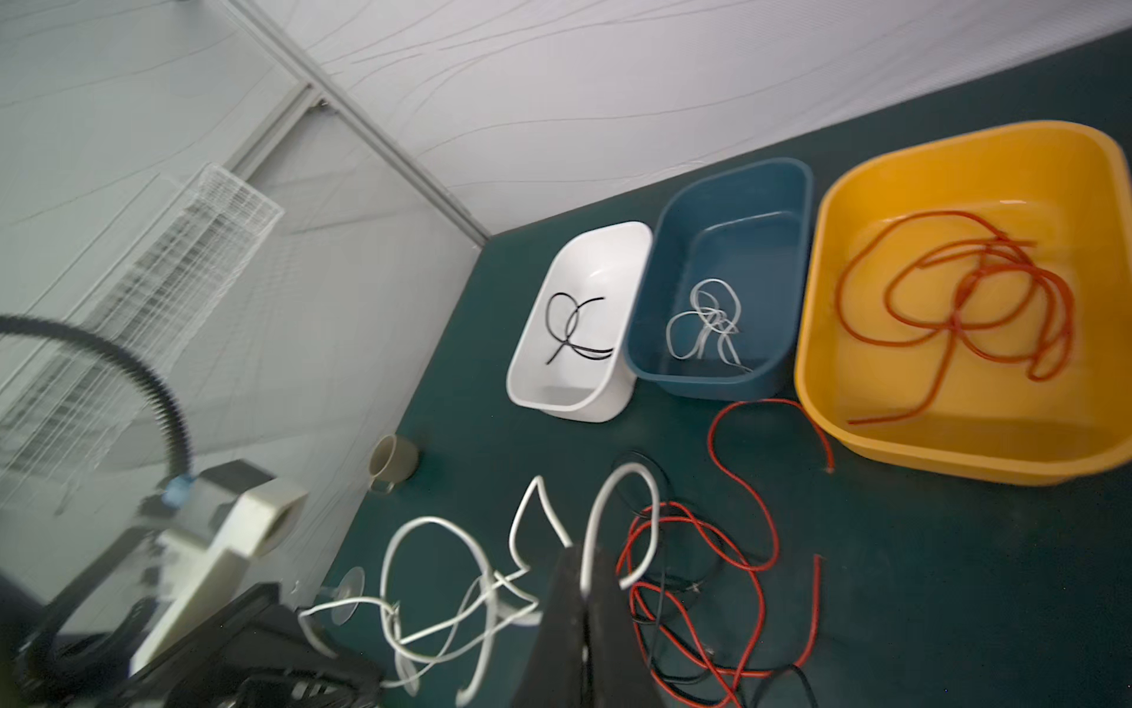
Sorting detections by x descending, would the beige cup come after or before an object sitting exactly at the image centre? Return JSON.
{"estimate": "after"}
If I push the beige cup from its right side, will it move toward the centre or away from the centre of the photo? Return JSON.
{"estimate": "away from the centre"}
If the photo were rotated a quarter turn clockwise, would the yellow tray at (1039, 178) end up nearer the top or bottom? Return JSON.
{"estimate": "bottom"}
